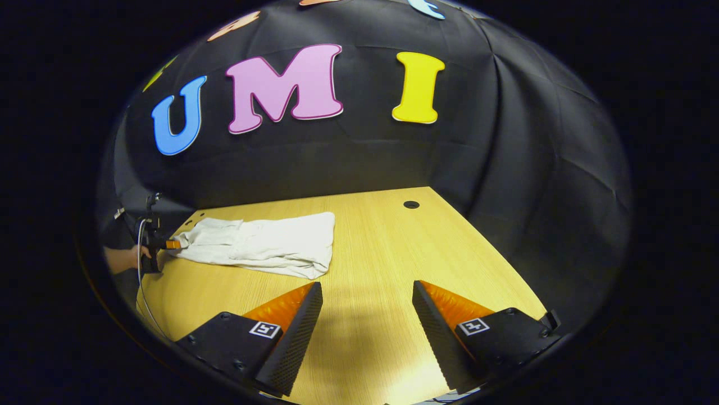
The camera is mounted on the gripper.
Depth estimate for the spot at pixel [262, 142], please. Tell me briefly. 48.5 centimetres.
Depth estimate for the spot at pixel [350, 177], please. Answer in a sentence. That's 63.6 centimetres.
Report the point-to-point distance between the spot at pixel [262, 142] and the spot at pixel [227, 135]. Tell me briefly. About 14.0 centimetres apart.
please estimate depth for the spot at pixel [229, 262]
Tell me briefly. Somewhere near 35.5 centimetres.
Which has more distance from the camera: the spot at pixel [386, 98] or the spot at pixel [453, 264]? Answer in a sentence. The spot at pixel [386, 98] is the more distant one.
